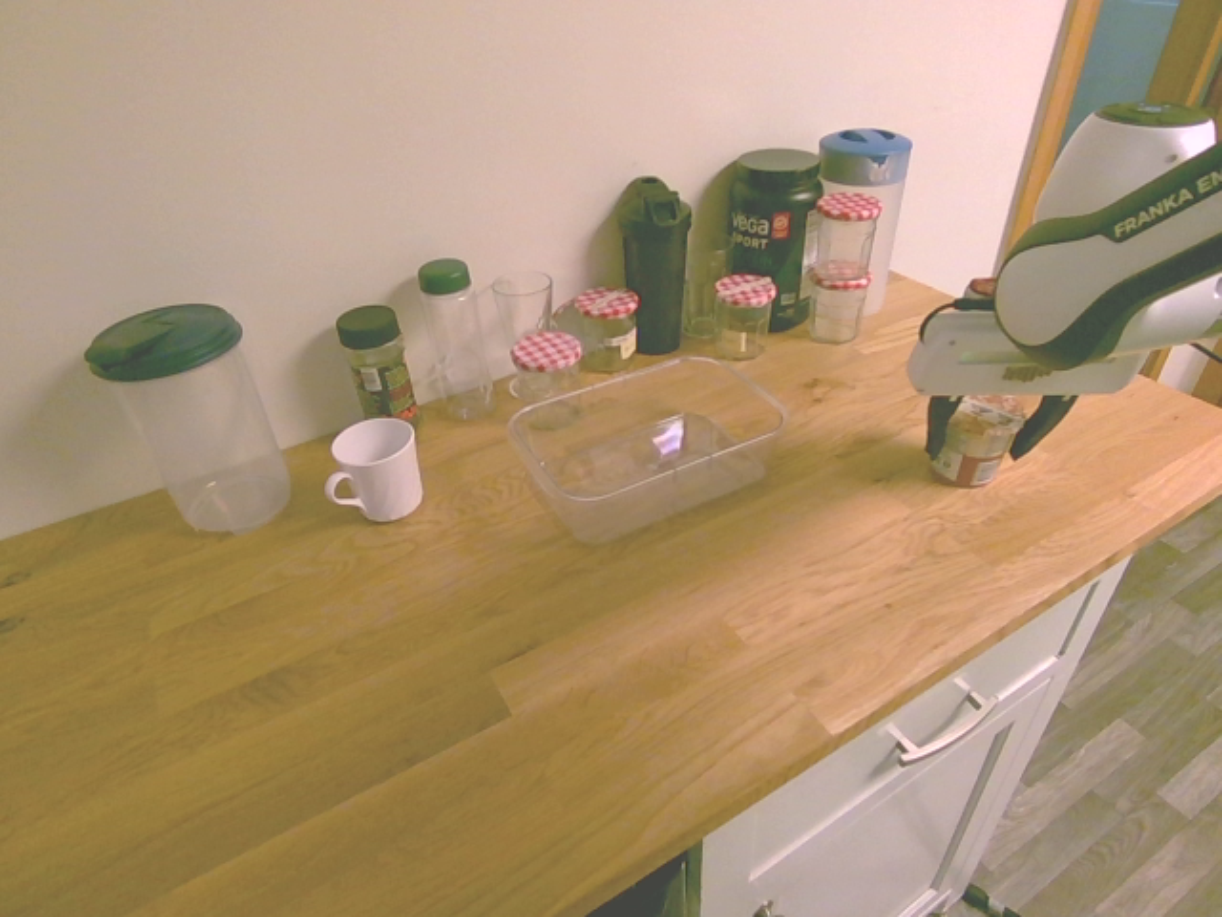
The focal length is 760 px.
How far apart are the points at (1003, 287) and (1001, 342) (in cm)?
15.1
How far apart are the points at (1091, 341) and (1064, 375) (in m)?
0.23
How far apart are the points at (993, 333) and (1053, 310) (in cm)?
16.9
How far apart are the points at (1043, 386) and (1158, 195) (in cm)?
29.5
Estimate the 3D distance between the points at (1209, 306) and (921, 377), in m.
0.23
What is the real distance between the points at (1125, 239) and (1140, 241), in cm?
0.9
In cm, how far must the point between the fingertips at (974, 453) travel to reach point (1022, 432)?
4.8
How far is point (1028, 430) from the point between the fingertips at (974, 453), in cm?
5.3
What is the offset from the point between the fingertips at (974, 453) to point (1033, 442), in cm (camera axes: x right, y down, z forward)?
4.5, -1.1, -2.9
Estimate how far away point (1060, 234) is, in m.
0.47
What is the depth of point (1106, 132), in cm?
52.1
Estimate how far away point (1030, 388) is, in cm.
68.6
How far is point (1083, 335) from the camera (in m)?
0.47
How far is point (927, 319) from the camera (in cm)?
65.0
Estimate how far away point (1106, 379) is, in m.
0.68
